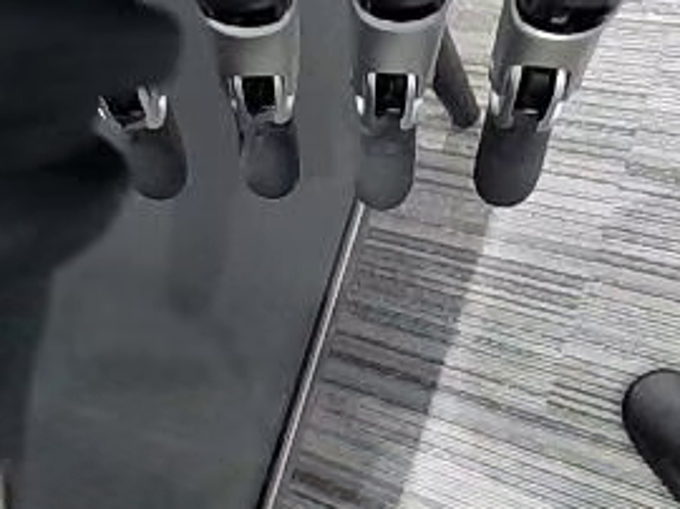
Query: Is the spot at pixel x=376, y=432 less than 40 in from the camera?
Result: Yep
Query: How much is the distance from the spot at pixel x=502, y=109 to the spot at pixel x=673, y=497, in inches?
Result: 18.2
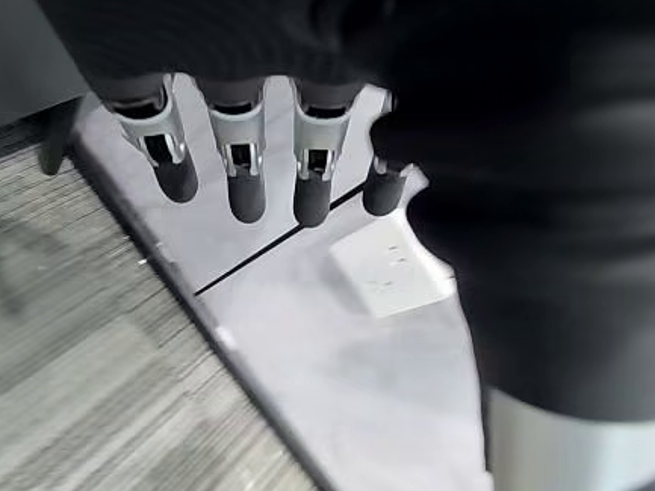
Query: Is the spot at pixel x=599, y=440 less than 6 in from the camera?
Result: Yep
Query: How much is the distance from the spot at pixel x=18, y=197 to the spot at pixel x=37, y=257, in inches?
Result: 3.1
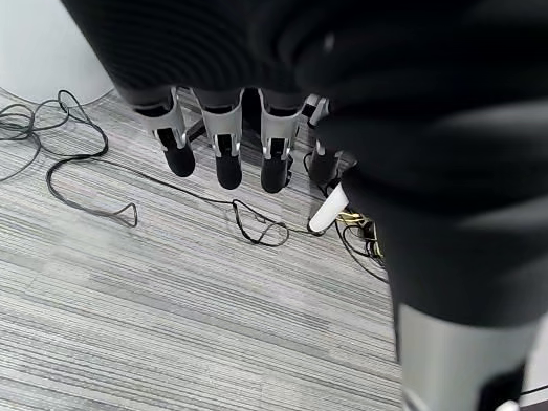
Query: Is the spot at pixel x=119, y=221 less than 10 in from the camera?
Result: Nope
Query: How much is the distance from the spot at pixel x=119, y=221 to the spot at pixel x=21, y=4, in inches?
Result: 18.2
